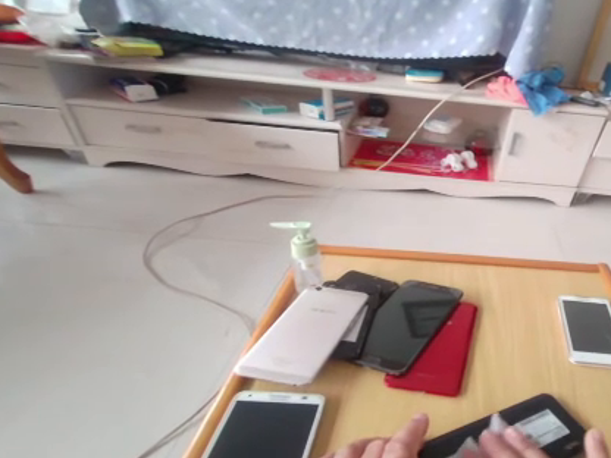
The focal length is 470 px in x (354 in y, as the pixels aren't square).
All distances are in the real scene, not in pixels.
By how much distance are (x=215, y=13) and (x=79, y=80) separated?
1.869ft

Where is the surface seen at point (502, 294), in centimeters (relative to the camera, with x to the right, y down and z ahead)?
(24.4, 11.1, 54.8)

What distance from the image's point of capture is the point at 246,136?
5.935 ft

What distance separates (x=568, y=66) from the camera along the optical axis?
1.668 meters

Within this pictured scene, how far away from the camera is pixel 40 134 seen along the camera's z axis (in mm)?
2210

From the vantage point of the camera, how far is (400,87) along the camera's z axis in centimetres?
161.5

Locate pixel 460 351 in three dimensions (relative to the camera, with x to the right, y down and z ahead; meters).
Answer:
(0.160, 0.173, 0.469)

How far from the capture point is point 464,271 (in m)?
0.601

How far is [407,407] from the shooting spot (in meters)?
0.415

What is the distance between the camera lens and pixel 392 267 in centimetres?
61.5

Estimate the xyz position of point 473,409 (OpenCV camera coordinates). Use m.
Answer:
(0.151, 0.222, 0.401)

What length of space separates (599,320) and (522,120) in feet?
3.983

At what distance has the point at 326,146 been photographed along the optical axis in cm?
175.2

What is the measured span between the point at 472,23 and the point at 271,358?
1.523 meters

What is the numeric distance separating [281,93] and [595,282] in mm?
1635

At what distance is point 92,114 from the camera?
2067mm
